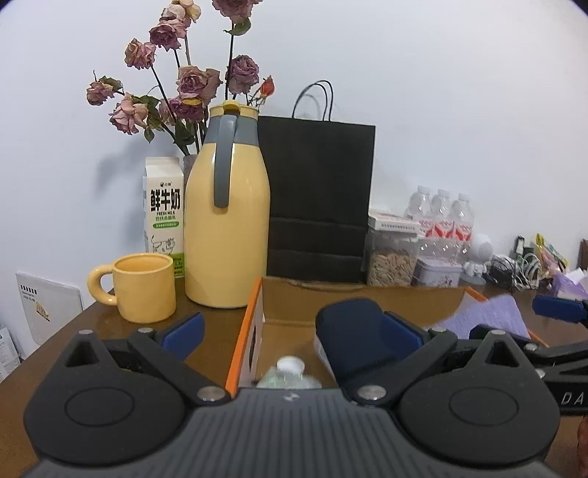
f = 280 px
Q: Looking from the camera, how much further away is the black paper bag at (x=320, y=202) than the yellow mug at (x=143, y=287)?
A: approx. 198 mm
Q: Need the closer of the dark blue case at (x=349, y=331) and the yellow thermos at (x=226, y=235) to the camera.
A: the dark blue case
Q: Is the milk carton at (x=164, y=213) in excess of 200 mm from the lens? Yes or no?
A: yes
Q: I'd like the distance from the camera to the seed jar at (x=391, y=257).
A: approx. 524 mm
